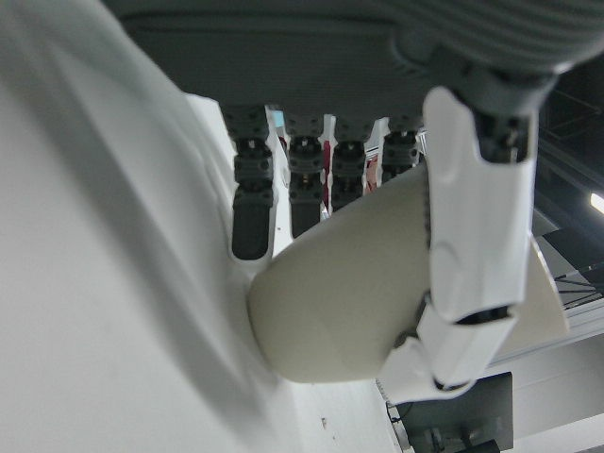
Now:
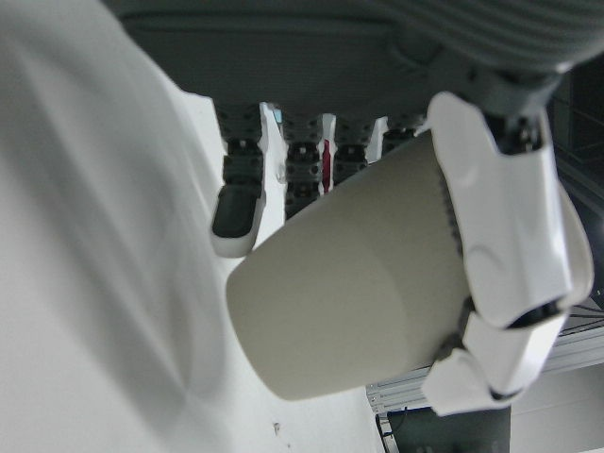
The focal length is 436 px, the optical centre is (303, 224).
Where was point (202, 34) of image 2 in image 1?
on the gripper
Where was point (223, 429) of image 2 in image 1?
[291, 428]
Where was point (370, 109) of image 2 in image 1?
on the gripper
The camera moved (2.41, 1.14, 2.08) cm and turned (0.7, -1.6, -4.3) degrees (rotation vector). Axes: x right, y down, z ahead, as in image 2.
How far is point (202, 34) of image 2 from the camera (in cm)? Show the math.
Match in image 1: it moves with the camera, so can't triangulate
Estimated depth ≈ 8.2 cm
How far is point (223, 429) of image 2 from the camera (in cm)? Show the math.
Match in image 1: (291, 428)
Lens distortion: small
With the camera's turn undone = (291, 428) rotated by (-0.7, 1.6, 4.3) degrees = (288, 433)
Disparity in x = 288 - 223 = 65 px
Pixels from centre = 288 - 303 = -15 px
Depth = (focal length · move right - pixels from centre · move ahead) / disparity = (436 · 2.41 - (-15) · 2.08) / 65 = (1050.76 - (-31.2)) / 65 = 1081.96 / 65 = 16.6 cm
